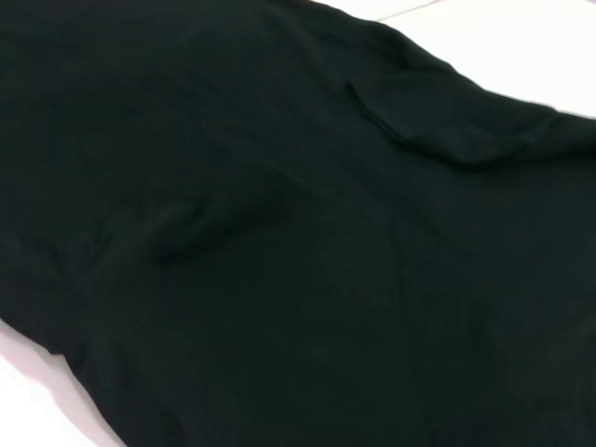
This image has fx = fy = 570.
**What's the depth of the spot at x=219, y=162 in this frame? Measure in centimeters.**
about 38.3 cm

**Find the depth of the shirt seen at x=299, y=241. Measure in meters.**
about 0.325 m

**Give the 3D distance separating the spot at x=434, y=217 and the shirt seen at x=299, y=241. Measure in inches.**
about 3.7 in

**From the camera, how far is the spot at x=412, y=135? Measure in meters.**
about 0.427 m

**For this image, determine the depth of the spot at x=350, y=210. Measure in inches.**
about 13.8 in

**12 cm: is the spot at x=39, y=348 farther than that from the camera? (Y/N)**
Y

